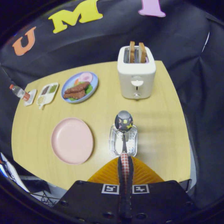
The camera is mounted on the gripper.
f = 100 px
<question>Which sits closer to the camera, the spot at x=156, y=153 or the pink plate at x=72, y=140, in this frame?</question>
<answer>spot at x=156, y=153</answer>
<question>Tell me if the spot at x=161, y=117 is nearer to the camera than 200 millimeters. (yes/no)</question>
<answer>no</answer>
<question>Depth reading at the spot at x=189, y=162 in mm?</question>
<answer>230</answer>
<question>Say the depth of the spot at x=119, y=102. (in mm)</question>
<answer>412</answer>
